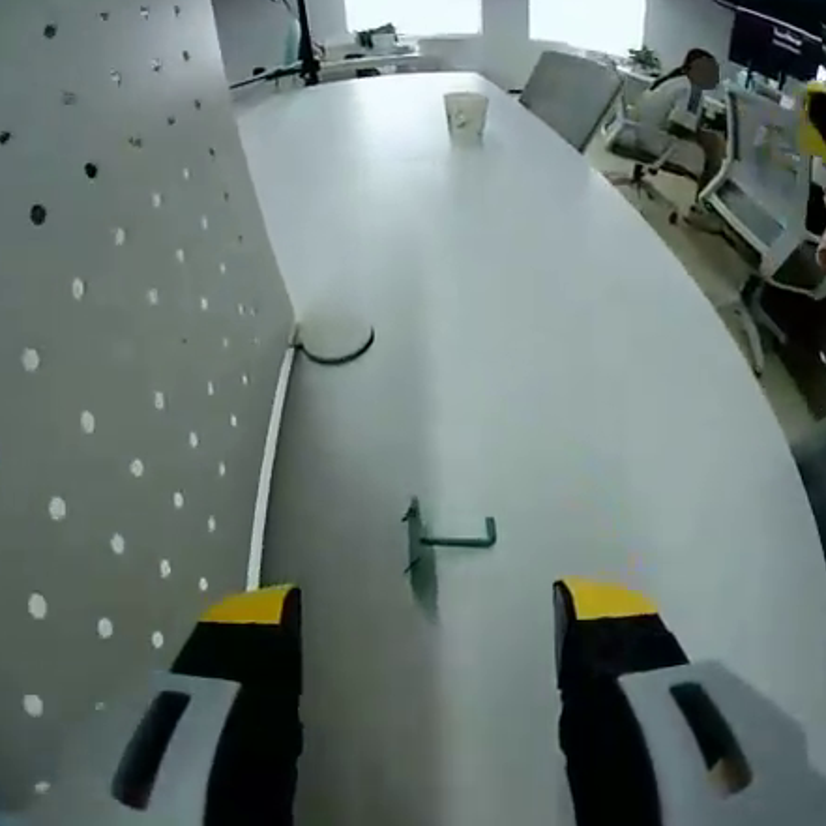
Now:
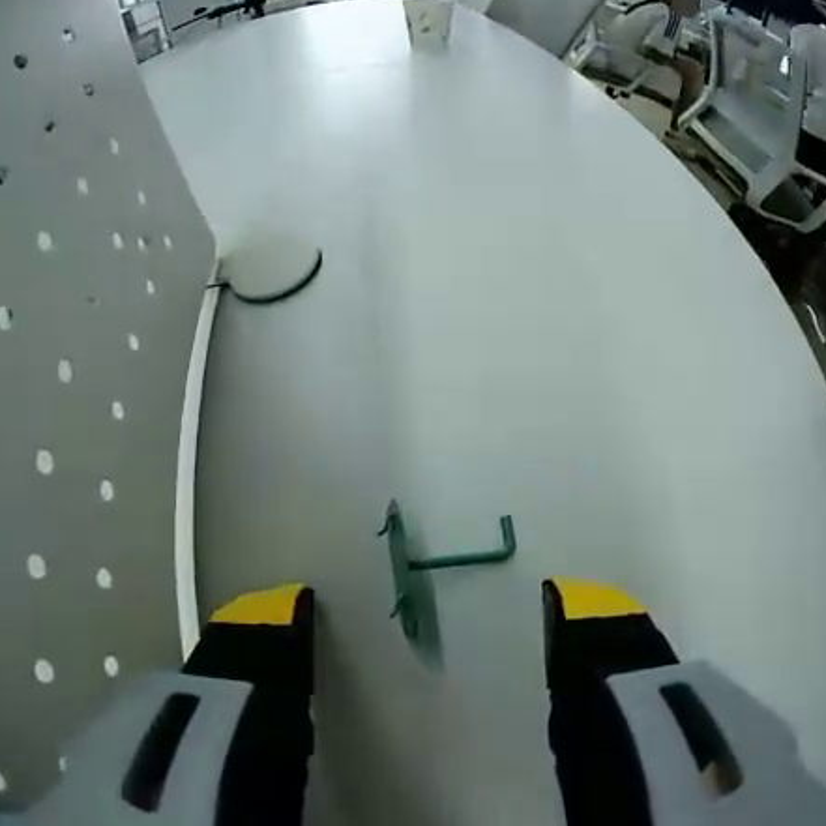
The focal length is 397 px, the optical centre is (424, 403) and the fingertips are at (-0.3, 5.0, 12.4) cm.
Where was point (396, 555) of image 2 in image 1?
[412, 535]
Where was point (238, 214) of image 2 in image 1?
[310, 285]
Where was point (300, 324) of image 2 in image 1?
[357, 383]
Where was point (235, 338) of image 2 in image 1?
[306, 390]
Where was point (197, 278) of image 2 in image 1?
[281, 338]
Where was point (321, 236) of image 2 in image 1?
[375, 310]
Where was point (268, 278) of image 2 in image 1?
[333, 344]
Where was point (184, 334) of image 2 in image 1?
[267, 382]
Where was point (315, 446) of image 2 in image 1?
[362, 470]
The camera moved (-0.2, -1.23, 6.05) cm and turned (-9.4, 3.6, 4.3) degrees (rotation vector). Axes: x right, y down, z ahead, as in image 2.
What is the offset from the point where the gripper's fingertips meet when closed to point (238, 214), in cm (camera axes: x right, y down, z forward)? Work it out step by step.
In image 1: (310, 285)
Lens distortion: too large to triangulate
Depth: about 20.8 cm
Right of the camera: about -11.6 cm
Down from the camera: about -11.8 cm
From the fingertips = (right, down, depth) - fingertips = (-11.6, -11.8, 20.8) - (-0.3, 5.0, 12.4) = (-11.3, -16.8, 8.4) cm
Between the fingers? no
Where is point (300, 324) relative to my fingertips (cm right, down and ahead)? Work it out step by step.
In image 1: (357, 383)
Lens distortion: too large to triangulate
Depth: about 16.9 cm
Right of the camera: about -5.5 cm
Down from the camera: about -3.5 cm
From the fingertips = (right, down, depth) - fingertips = (-5.5, -3.5, 16.9) - (-0.3, 5.0, 12.4) = (-5.2, -8.5, 4.5) cm
Between the fingers? no
